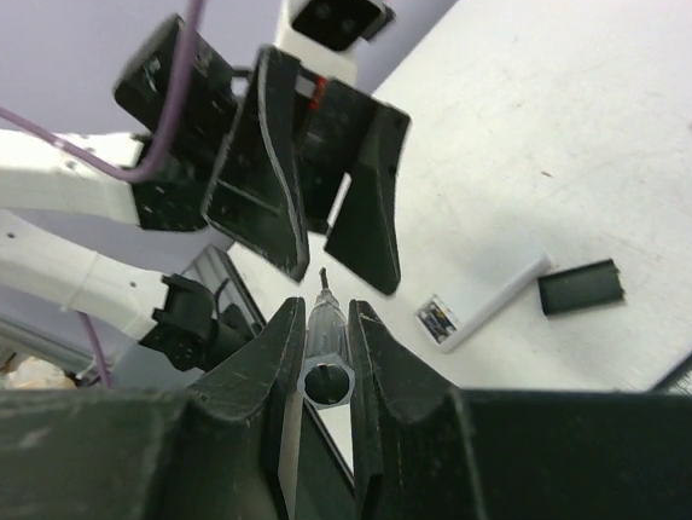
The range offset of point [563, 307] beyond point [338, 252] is eleven centimetres.
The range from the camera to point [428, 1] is eighty-three centimetres.
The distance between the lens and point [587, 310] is thirty-nine centimetres.
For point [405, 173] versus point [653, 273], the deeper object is point [405, 173].
